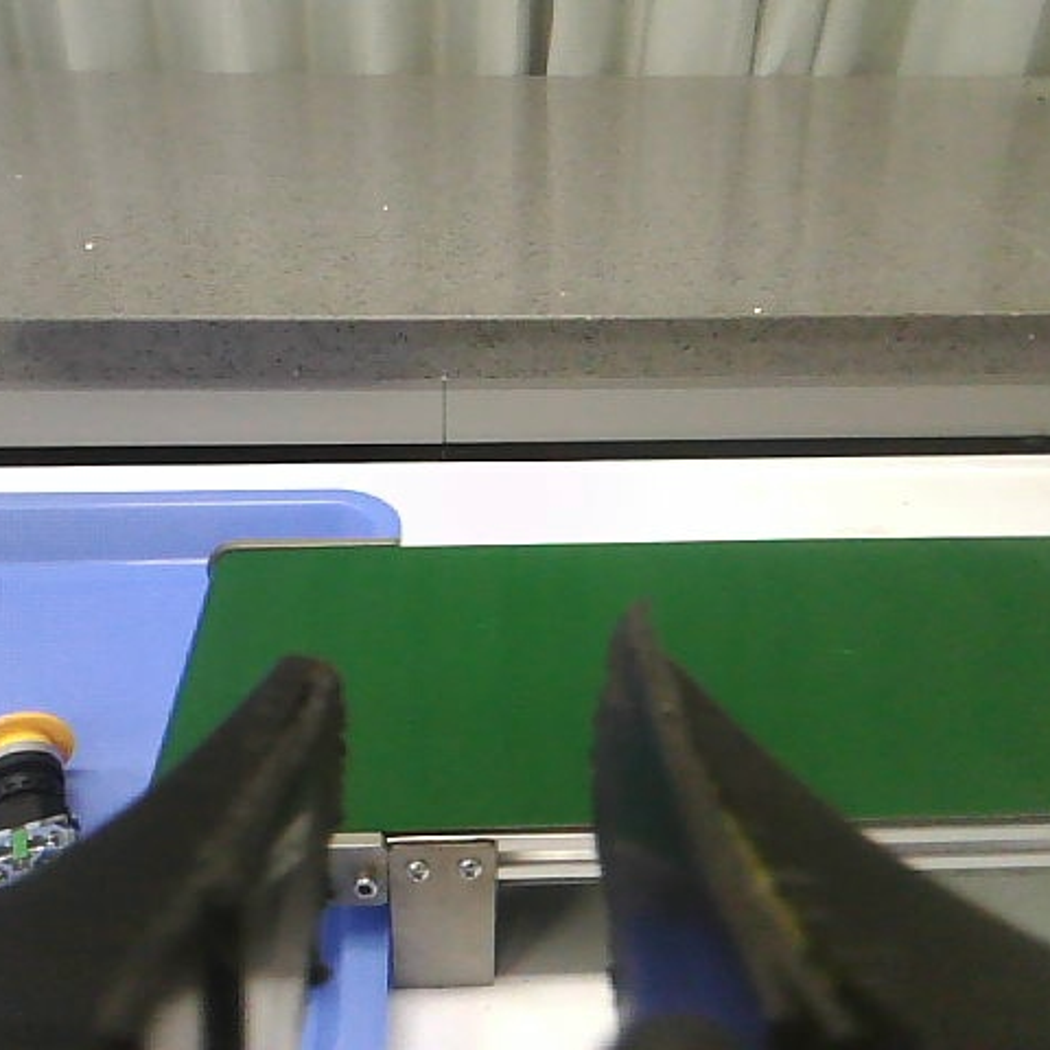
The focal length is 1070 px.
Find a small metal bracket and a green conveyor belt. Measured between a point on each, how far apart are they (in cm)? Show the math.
Small metal bracket: at (440, 876), depth ≈ 33.3 cm
Green conveyor belt: at (926, 677), depth ≈ 39.0 cm
Gap in the image plane ≈ 18.1 cm
Depth gap = 39.0 − 33.3 = 5.7 cm
Distance = √(gap in the image plane² + depth gap²) = √(18.1² + 5.7²) = 19.0 cm
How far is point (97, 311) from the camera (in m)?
0.59
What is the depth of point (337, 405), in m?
0.63
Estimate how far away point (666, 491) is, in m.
0.62
